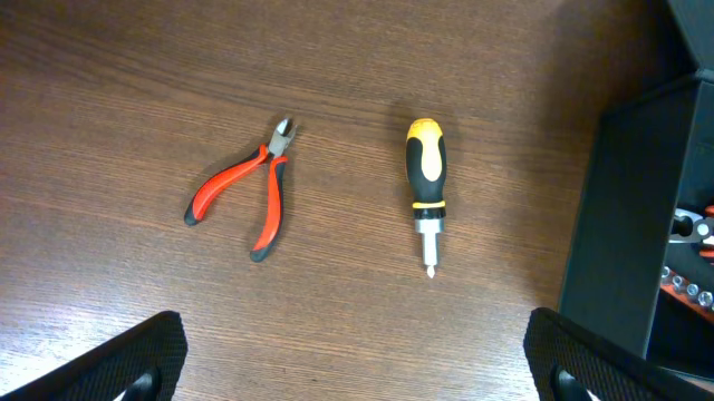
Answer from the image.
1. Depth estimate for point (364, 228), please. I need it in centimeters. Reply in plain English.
Looking through the camera, point (364, 228) is about 28.7 centimeters away.
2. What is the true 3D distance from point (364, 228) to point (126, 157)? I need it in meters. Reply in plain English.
The 3D distance between point (364, 228) and point (126, 157) comes to 0.193 meters.
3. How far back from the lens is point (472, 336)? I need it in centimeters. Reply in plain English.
Relative to the camera, point (472, 336) sits at a depth of 28.7 centimeters.
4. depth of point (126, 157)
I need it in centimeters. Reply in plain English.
The camera sees point (126, 157) at a depth of 28.0 centimeters.
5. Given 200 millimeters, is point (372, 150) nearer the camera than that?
No.
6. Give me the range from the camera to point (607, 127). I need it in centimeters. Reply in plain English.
Seen from the camera, point (607, 127) lies at a depth of 29.1 centimeters.
